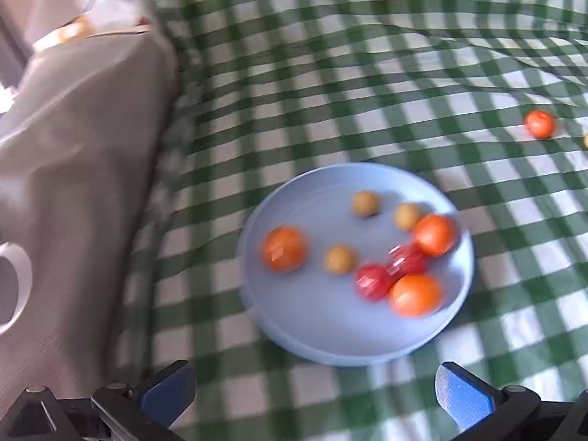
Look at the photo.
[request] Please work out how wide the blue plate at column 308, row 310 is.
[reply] 19.5 cm
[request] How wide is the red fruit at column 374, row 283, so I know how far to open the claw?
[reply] 3.0 cm
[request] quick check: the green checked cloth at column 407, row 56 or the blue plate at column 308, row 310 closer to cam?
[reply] the blue plate
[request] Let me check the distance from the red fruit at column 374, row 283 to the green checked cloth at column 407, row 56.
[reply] 38.3 cm
